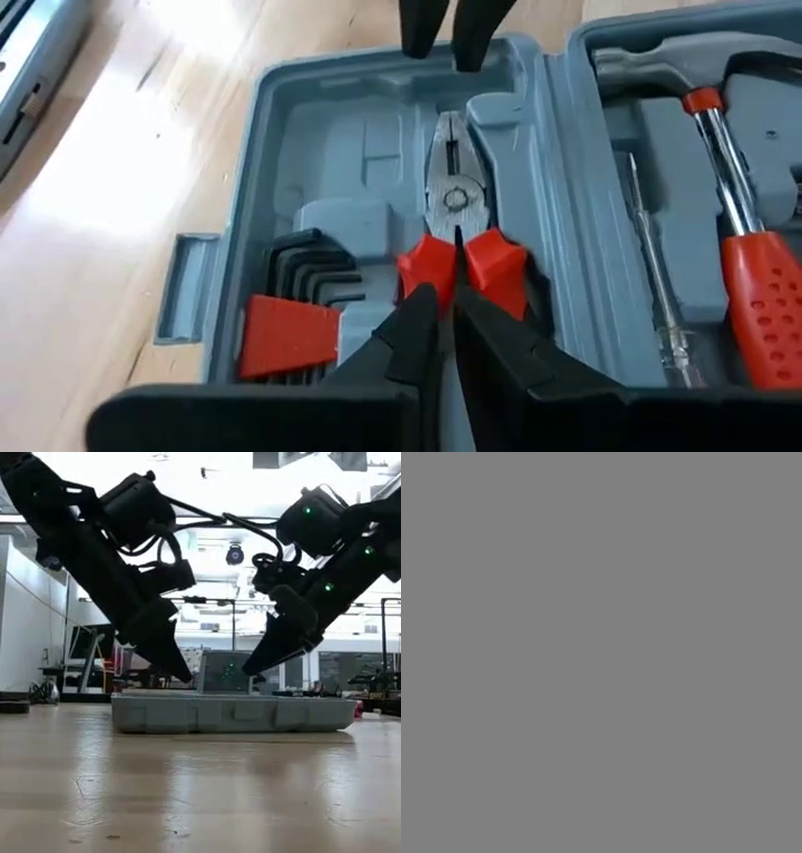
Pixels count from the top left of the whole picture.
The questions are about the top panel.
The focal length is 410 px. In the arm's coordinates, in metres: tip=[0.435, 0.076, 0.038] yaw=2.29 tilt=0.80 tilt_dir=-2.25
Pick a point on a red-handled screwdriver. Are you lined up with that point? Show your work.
Red-handled screwdriver: at (733, 253)
Going straight down, the gripper lands at: (451, 326)
Offset right in the picture ~ 0.091 m
Offset up in the picture ~ 0.017 m
Picture right, in the arm's axes = (cos(yaw), sin(yaw)) = (cos(2.29), sin(2.29)) = (-0.659, 0.752)
Picture up, in the arm's axes = (-sin(yaw), cos(yaw)) = (-0.752, -0.659)
Move = offset right * picture right + offset up * picture up = 0.091 * (-0.659, 0.752) + 0.017 * (-0.752, -0.659) = (-0.073, 0.057) m
New position = tip + move = (0.435, 0.076) + (-0.073, 0.057) = (0.362, 0.133) m
Length of the move = sqrt((-0.073)**2 + 0.057**2) = 0.093 m
Lined up (within 0.02 m)? 0.093 >= 0.02, so no
